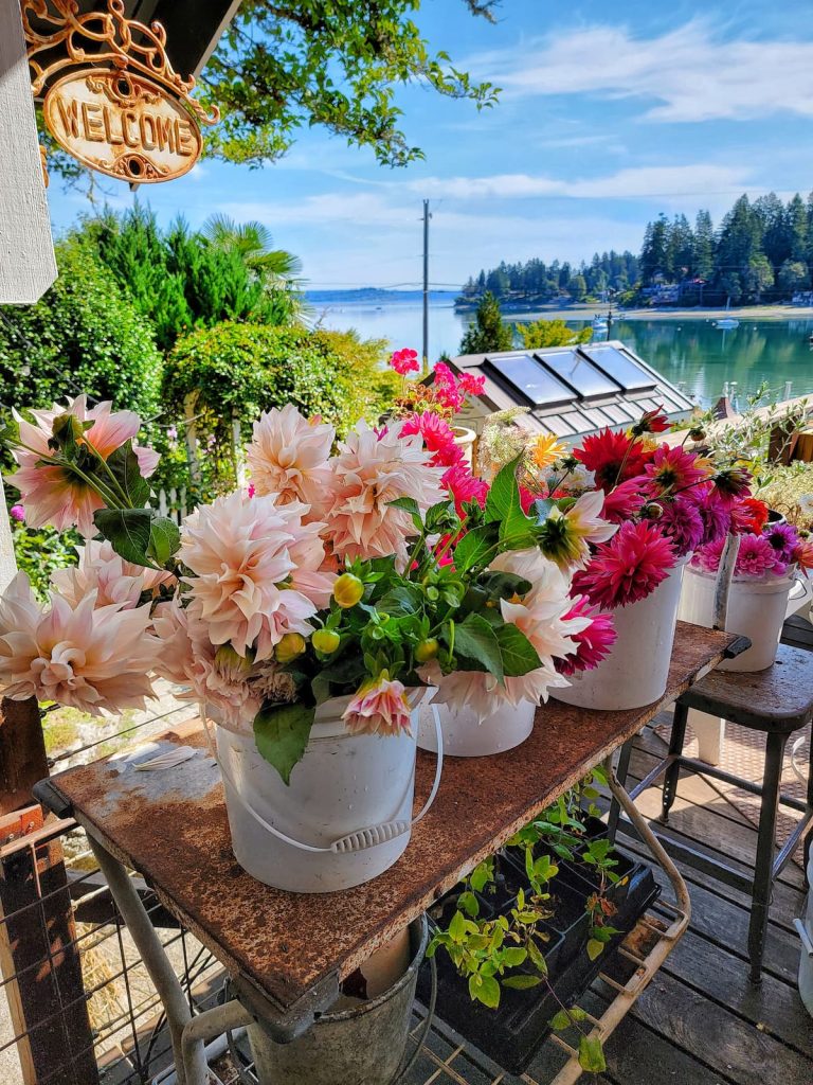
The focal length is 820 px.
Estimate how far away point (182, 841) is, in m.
0.98
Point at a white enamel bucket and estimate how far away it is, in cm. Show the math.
Location: (321, 804)
Opposite edges: (230, 823), (438, 782)
Size in the image = √((438 − 230)² + (823 − 782)²) = 212 px
True size ≈ 22.6 cm
Depth = focal length × true size / size in the image = 820 × 22.6 / 212 = 87.4 cm
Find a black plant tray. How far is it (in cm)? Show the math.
Location: (560, 957)
Opposite edges: (463, 1035), (643, 864)
Size in the image = √((643 − 463)² + (1035 − 864)²) = 248 px
True size ≈ 44.0 cm
Depth = focal length × true size / size in the image = 820 × 44.0 / 248 = 145.5 cm
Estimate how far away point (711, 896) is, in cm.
210.7
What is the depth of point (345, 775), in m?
0.84
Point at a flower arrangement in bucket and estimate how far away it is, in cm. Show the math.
Location: (635, 544)
Opposite edges: (622, 433), (631, 707)
Size in the image = √((631 − 622)² + (707 − 433)²) = 274 px
True size ≈ 38.5 cm
Depth = focal length × true size / size in the image = 820 × 38.5 / 274 = 115.2 cm
